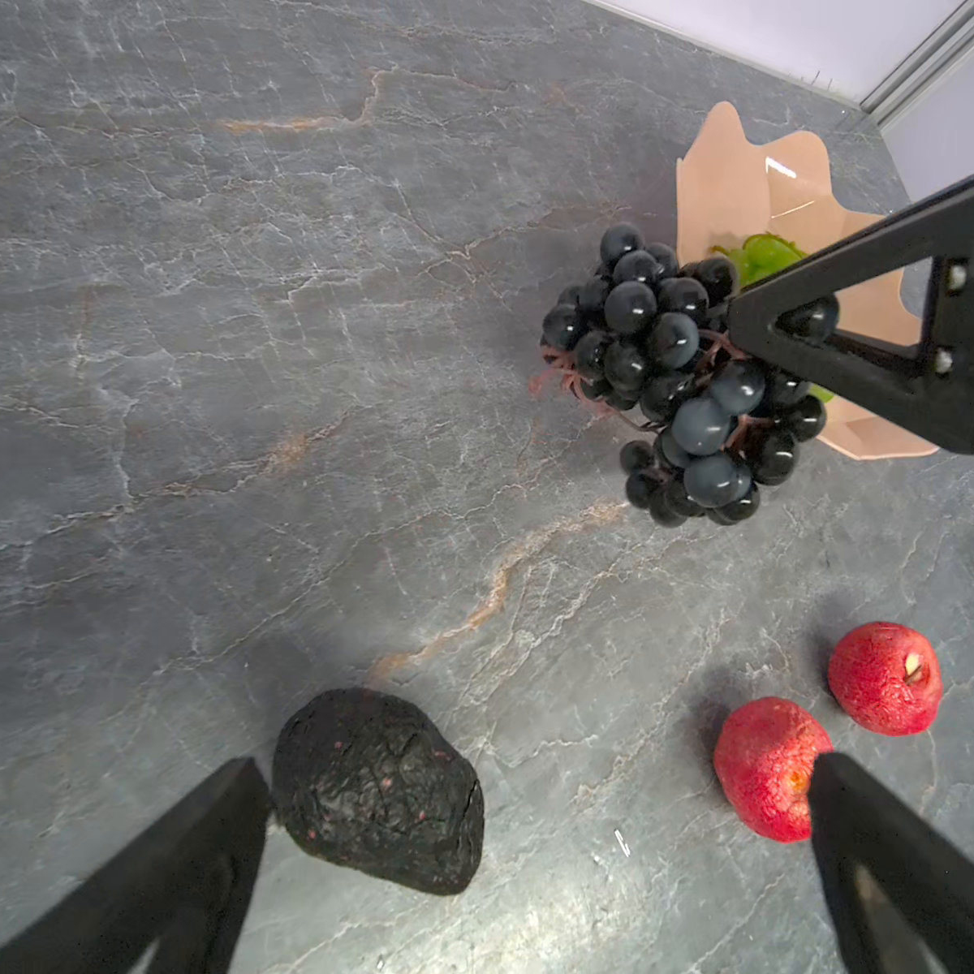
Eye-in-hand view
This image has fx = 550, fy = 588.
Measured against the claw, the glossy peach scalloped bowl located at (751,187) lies right.
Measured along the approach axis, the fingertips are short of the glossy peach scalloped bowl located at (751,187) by 0.398 m.
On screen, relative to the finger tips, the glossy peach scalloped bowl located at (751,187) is higher.
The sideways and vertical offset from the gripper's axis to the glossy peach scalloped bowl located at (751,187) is 0.178 m to the right and 0.086 m up.
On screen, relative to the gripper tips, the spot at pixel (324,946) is lower.
